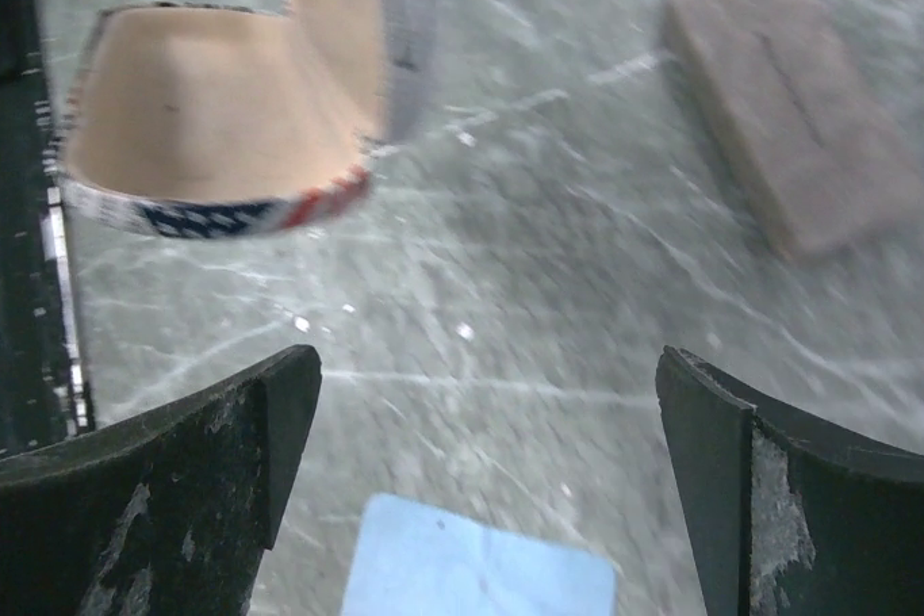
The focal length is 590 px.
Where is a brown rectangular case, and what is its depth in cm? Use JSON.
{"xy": [792, 129], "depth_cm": 28.6}
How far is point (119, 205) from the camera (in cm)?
10.2
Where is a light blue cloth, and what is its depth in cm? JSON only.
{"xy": [474, 569], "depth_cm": 29.8}
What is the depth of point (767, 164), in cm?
28.4
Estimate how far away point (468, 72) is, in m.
0.351
